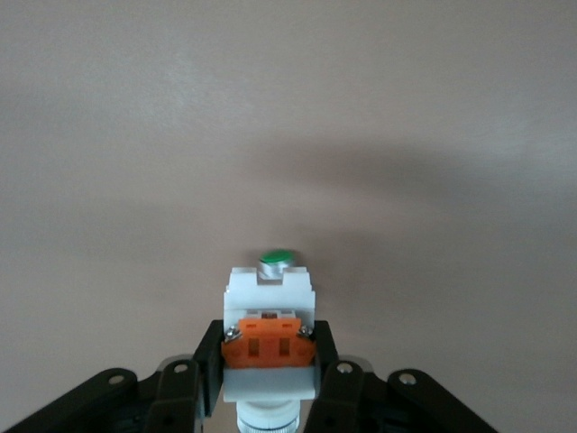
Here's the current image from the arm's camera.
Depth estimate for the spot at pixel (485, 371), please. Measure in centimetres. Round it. 30 centimetres
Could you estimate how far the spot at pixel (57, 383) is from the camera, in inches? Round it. 12 inches
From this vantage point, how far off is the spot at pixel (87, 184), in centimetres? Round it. 27 centimetres
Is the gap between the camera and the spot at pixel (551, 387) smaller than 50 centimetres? yes
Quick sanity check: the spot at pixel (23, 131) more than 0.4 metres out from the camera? no
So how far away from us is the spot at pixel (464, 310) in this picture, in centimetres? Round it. 29 centimetres
